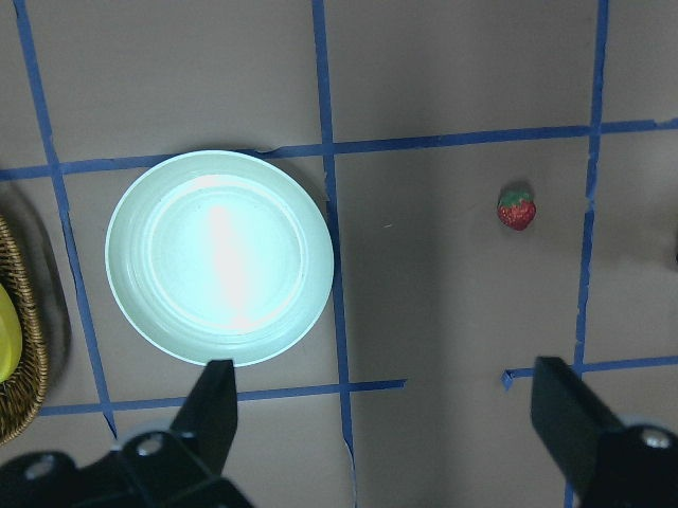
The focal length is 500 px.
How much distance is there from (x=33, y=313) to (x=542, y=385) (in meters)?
0.438

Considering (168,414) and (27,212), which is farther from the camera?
(168,414)

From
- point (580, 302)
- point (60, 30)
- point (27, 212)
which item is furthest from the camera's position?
point (580, 302)

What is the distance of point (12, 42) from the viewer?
40.1 centimetres

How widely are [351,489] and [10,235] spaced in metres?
0.411

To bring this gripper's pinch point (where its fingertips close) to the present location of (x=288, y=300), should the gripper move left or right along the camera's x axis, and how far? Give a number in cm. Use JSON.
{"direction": "left", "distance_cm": 6.6}

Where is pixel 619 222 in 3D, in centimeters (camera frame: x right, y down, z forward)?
(25.6, -2.8, 46.6)

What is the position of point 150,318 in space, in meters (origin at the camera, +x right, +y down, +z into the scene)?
(-0.180, 0.060, 0.454)

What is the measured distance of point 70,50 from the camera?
1.327 feet

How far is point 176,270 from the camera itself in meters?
0.450

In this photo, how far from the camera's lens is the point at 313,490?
1.741 ft

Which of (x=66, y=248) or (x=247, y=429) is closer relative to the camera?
(x=66, y=248)

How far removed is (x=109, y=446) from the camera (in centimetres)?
50.6

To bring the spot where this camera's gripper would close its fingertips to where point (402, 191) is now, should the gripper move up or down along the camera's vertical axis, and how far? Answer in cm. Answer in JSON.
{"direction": "up", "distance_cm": 9.4}

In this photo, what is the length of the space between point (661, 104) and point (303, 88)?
317mm

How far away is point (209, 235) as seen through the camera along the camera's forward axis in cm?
44.4

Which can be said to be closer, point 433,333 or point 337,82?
point 337,82

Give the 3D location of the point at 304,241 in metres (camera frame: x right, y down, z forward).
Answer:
(-0.038, -0.010, 0.444)

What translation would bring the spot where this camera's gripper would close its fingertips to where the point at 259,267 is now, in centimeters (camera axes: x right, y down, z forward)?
(-9.2, -2.5, 29.4)

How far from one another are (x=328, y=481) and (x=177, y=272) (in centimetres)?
27.4

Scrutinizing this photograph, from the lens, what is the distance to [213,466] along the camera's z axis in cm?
11.8

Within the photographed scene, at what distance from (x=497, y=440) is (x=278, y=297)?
11.02 inches

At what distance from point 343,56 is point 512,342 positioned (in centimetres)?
31.4

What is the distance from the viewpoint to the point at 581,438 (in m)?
0.115

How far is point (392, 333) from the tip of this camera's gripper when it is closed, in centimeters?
33.0

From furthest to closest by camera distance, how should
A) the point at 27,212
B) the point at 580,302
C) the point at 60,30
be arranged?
the point at 580,302 > the point at 27,212 > the point at 60,30

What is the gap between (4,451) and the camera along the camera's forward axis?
0.503 m
